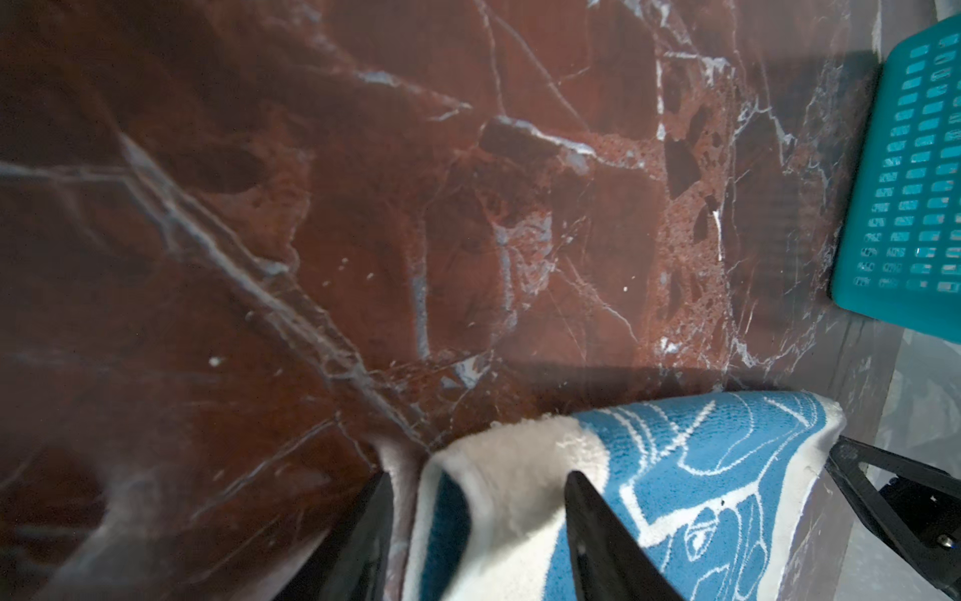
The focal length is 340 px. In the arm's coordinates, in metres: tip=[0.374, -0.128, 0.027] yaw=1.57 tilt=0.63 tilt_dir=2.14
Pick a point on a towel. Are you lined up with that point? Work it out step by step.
Towel: at (702, 468)
Where the gripper would land if lowered straight down: (463, 479)
Offset right in the picture ~ 0.135 m
Offset up in the picture ~ -0.041 m, after correcting for the viewing angle (in raw pixels, the point is above the landing spot)
Picture right, in the arm's axes = (cos(yaw), sin(yaw)) = (cos(1.57), sin(1.57)) = (0.001, 1.000)
Picture up, in the arm's axes = (-sin(yaw), cos(yaw)) = (-1.000, 0.001)
Move = offset right * picture right + offset up * picture up = 0.135 * (0.001, 1.000) + (-0.041) * (-1.000, 0.001) = (0.041, 0.135) m
New position = tip + move = (0.374, -0.128) + (0.041, 0.135) = (0.415, 0.007) m
Distance to move = sqrt(0.041**2 + 0.135**2) = 0.141 m
Lined up (within 0.02 m)? 0.141 >= 0.02, so no
